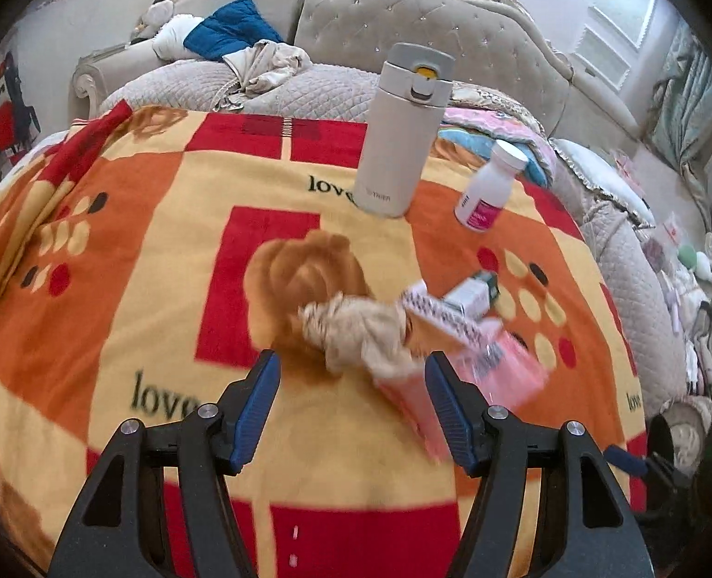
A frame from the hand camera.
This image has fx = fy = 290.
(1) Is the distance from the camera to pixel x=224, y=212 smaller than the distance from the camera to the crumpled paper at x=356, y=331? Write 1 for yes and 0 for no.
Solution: 0
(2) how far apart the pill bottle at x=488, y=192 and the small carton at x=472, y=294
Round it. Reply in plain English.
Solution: The real-world distance between the pill bottle at x=488, y=192 and the small carton at x=472, y=294 is approximately 5 inches.
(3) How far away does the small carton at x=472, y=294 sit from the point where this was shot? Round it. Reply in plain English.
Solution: The small carton at x=472, y=294 lies at roughly 9 inches from the camera.
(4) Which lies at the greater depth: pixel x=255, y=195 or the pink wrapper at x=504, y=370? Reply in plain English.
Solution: Comparing the pink wrapper at x=504, y=370 and pixel x=255, y=195, the more distant object is pixel x=255, y=195.
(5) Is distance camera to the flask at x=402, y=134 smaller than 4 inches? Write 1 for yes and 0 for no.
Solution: 0
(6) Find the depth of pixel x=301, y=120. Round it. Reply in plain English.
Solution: The image puts pixel x=301, y=120 at a depth of 15 inches.
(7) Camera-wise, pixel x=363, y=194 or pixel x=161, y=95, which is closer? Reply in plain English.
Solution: Of pixel x=363, y=194 and pixel x=161, y=95, nearest the camera position is pixel x=363, y=194.
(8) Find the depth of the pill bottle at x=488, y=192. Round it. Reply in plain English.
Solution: The camera depth at the pill bottle at x=488, y=192 is 11 inches.
